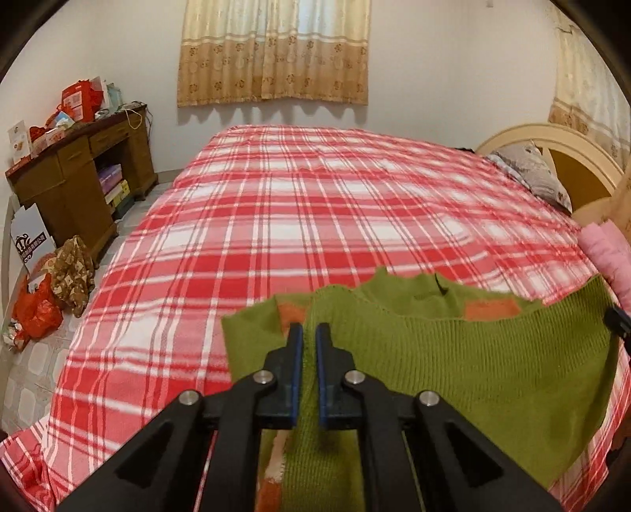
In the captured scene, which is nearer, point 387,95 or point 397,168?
point 397,168

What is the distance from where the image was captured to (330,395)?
0.229 feet

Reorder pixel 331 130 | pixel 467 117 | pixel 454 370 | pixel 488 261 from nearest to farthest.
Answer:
pixel 454 370, pixel 488 261, pixel 331 130, pixel 467 117

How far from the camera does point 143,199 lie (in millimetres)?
1527

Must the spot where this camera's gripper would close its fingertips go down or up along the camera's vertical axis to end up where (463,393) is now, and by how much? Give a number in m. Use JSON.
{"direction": "down", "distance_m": 0.055}

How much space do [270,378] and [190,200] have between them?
1.376ft

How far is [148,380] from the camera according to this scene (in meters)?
0.161

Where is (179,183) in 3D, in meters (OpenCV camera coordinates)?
(-0.293, -0.197, 0.469)

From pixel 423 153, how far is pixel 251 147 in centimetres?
71.8

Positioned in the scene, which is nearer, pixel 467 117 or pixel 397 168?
pixel 397 168

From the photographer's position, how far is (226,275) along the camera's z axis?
0.265 meters

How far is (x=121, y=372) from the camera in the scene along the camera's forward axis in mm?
159

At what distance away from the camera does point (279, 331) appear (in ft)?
0.686

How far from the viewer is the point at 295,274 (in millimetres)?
278

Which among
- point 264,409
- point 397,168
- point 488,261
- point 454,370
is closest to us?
point 264,409

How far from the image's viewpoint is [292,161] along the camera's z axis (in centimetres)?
58.5

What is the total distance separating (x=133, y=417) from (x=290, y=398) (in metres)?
0.174

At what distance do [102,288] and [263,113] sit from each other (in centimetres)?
181.8

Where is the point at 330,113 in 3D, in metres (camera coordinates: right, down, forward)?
(0.183, -1.249, 1.634)

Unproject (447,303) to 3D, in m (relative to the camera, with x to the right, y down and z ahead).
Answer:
(0.172, 0.042, 0.260)

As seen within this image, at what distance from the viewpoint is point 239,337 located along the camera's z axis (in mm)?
184

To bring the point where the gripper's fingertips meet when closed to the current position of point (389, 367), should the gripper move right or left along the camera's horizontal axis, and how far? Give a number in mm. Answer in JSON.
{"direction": "right", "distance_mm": 53}

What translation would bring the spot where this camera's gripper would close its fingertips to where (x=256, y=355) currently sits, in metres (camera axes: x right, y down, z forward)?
(-0.039, 0.031, 0.044)

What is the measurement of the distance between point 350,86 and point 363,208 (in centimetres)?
166.4

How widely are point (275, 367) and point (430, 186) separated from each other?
2.072 ft

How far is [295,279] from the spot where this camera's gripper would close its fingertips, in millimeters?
144
